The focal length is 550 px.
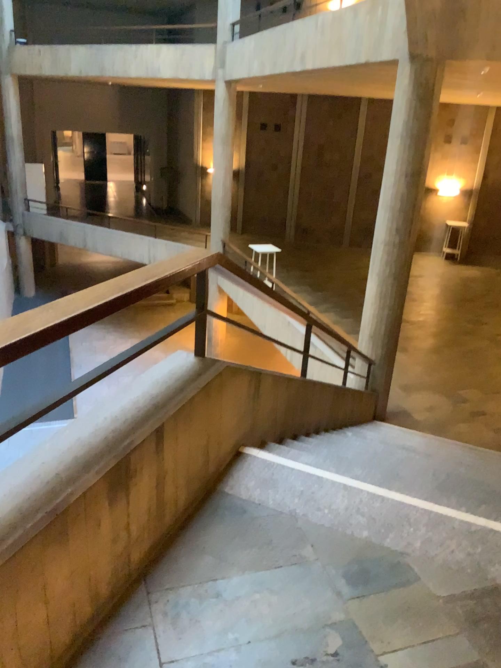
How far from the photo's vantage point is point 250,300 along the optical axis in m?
2.89

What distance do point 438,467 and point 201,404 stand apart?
6.04ft

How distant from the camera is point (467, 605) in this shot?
5.89 ft

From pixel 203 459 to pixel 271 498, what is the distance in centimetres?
32

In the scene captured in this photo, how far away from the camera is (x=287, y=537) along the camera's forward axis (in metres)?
2.04

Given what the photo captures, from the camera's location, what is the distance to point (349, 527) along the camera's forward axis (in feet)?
6.90

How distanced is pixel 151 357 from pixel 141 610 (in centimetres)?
93

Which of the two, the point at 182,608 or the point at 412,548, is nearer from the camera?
the point at 182,608

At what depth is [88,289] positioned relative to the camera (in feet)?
4.99

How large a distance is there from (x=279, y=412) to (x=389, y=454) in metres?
0.74

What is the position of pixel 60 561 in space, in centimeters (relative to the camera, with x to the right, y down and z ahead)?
(-49, 60, 142)

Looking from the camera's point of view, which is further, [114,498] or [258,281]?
[258,281]

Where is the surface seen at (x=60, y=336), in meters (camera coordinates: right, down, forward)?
(-0.46, 0.02, 1.35)

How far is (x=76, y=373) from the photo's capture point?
1577mm

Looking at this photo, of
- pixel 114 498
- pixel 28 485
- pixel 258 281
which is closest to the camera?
pixel 28 485

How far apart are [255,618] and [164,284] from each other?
108cm

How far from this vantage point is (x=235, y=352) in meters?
2.66

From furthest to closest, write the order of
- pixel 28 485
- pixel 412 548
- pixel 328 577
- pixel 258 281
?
pixel 258 281
pixel 412 548
pixel 328 577
pixel 28 485

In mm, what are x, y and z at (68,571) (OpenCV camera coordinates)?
(-479, 646, 1459)

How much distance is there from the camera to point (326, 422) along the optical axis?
3.83m

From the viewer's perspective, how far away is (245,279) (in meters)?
2.63

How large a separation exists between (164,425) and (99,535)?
0.39m
